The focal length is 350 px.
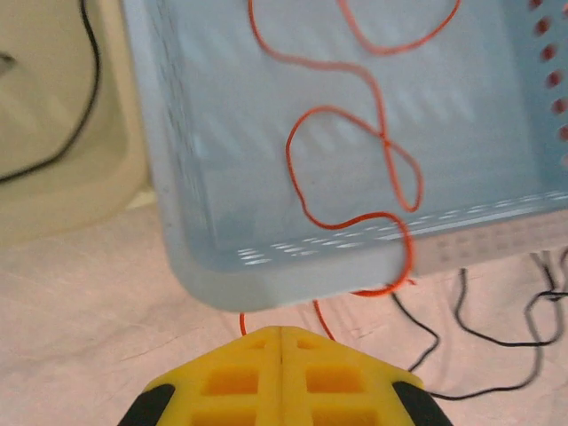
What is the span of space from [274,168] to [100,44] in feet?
0.334

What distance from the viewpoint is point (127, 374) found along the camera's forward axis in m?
0.160

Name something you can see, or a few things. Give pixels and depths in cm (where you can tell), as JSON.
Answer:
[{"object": "orange cable", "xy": [383, 133]}, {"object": "blue basket", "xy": [178, 223], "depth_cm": 8.8}]

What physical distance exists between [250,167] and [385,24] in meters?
0.112

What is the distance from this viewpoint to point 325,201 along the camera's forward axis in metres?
0.180

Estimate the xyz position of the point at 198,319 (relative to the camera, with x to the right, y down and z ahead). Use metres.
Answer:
(-0.039, 0.051, 0.167)

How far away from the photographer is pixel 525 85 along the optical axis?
198 mm

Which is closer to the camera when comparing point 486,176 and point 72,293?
point 72,293

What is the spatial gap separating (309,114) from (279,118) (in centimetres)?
1.6

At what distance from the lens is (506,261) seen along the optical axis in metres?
0.196

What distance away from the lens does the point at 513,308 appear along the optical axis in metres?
0.194

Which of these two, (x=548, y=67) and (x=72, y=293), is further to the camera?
(x=548, y=67)

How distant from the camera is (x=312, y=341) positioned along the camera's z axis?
0.080 m

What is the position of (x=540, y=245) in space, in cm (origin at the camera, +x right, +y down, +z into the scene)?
(7.9, 0.9, 10.4)

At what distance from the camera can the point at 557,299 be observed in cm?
19.9

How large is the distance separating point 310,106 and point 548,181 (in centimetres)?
14.2

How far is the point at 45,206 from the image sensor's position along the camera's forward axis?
8.5cm

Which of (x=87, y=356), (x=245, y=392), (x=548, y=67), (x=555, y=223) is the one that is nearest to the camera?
(x=245, y=392)
